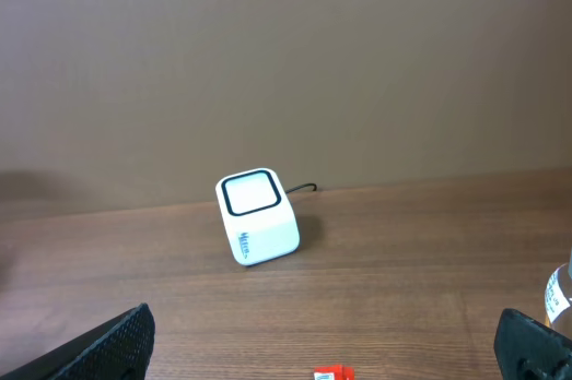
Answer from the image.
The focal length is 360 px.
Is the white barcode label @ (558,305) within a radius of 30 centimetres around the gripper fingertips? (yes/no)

yes

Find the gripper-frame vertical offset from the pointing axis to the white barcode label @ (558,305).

down by 7.3 centimetres

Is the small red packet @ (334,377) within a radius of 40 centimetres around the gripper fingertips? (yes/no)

yes

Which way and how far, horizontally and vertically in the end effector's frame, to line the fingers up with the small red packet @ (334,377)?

right by 0.7 centimetres and down by 18.1 centimetres

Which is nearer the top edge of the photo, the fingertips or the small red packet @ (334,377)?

the fingertips

